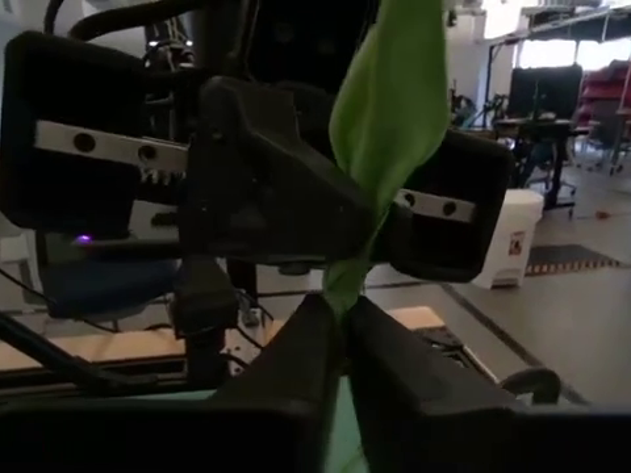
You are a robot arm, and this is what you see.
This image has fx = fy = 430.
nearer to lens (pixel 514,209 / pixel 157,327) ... pixel 157,327
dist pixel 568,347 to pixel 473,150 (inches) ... 94
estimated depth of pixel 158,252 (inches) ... 39
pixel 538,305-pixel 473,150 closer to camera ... pixel 473,150
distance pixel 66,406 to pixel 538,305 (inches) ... 113
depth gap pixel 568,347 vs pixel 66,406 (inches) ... 83
